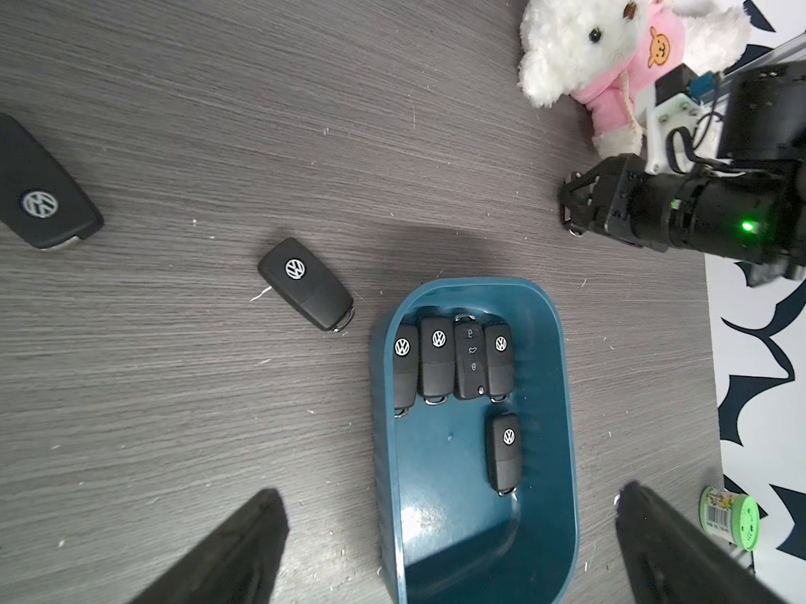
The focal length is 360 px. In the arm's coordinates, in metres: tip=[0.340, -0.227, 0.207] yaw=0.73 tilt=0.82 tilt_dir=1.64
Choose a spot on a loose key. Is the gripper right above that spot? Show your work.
Loose key: at (306, 283)
Going straight down, the gripper lands at: (298, 420)
Gap right in the image ≈ -0.004 m
Gap up in the image ≈ 0.089 m
Image right, in the arm's axes = (cos(yaw), sin(yaw)) = (cos(0.73), sin(0.73)) = (0.745, 0.667)
Image up, in the arm's axes = (-sin(yaw), cos(yaw)) = (-0.667, 0.745)
Move = gap right × image right + gap up × image up = -0.004 × (0.745, 0.667) + 0.089 × (-0.667, 0.745) = (-0.062, 0.064) m
Goal = tip + move = (0.340, -0.227) + (-0.062, 0.064) = (0.278, -0.163) m
Length of the move = √((-0.062)² + 0.064²) = 0.089 m
Lined up (within 0.02 m)? 0.089 ≥ 0.02, so no
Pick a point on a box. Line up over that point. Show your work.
Box: at (448, 497)
Going straight down, the gripper lands at: (298, 420)
Gap right in the image ≈ 0.124 m
Gap up in the image ≈ -0.069 m
Image right, in the arm's axes = (cos(yaw), sin(yaw)) = (cos(0.73), sin(0.73)) = (0.745, 0.667)
Image up, in the arm's axes = (-sin(yaw), cos(yaw)) = (-0.667, 0.745)
Move = gap right × image right + gap up × image up = 0.124 × (0.745, 0.667) + (-0.069) × (-0.667, 0.745) = (0.138, 0.031) m
Goal = tip + move = (0.340, -0.227) + (0.138, 0.031) = (0.478, -0.196) m
Length of the move = √(0.138² + 0.031²) = 0.141 m
Lined up already (within 0.02 m)? 0.141 ≥ 0.02, so no
